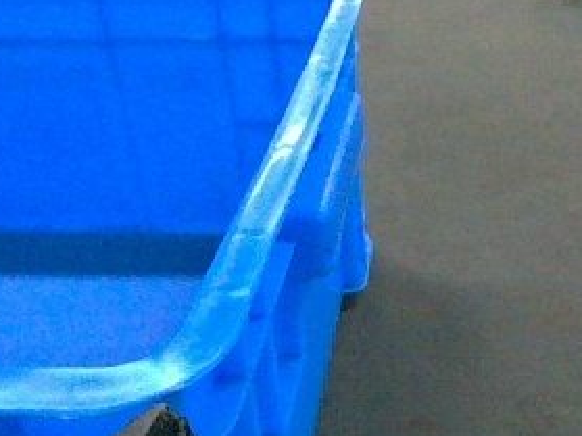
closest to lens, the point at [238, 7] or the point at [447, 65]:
The point at [238, 7]
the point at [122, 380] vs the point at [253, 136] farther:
The point at [253, 136]
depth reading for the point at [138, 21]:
48.4 centimeters
